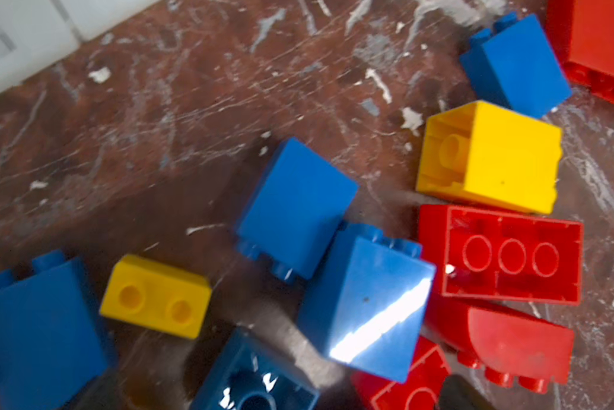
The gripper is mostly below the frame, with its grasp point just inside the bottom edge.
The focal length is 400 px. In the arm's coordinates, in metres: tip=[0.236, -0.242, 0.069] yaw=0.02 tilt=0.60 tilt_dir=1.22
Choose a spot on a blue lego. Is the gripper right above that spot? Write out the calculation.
Blue lego: at (257, 398)
Spot straight below the gripper: (246, 339)
Offset right in the image ≈ 0.005 m
Offset up in the image ≈ -0.019 m
Image right, in the arm's axes = (cos(yaw), sin(yaw)) = (cos(0.02), sin(0.02)) = (1.000, 0.020)
Image up, in the arm's axes = (-sin(yaw), cos(yaw)) = (-0.020, 1.000)
Move = offset right * image right + offset up * image up = 0.005 * (1.000, 0.020) + (-0.019) * (-0.020, 1.000) = (0.005, -0.019) m
Goal = tip + move = (0.236, -0.242) + (0.005, -0.019) = (0.241, -0.261) m
Distance to move = sqrt(0.005^2 + (-0.019)^2) = 0.01965 m
Lined up (within 0.02 m)? 0.01965 < 0.02, so yes
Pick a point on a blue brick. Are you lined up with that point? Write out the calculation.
Blue brick: at (368, 292)
Spot straight below the gripper: (246, 339)
Offset right in the image ≈ 0.038 m
Offset up in the image ≈ 0.016 m
Image right, in the arm's axes = (cos(yaw), sin(yaw)) = (cos(0.02), sin(0.02)) = (1.000, 0.020)
Image up, in the arm's axes = (-sin(yaw), cos(yaw)) = (-0.020, 1.000)
Move = offset right * image right + offset up * image up = 0.038 * (1.000, 0.020) + 0.016 * (-0.020, 1.000) = (0.038, 0.017) m
Goal = tip + move = (0.236, -0.242) + (0.038, 0.017) = (0.274, -0.225) m
Distance to move = sqrt(0.038^2 + 0.017^2) = 0.042 m
Lined up (within 0.02 m)? 0.042 >= 0.02, so no
